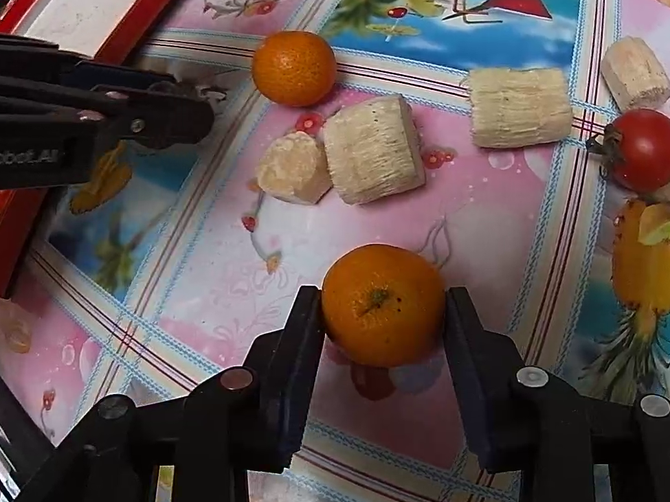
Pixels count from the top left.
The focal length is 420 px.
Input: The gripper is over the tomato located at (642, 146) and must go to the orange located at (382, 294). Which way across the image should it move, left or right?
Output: left
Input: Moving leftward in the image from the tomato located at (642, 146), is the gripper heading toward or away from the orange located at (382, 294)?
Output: toward
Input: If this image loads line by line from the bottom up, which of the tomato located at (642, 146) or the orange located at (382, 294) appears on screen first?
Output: the orange
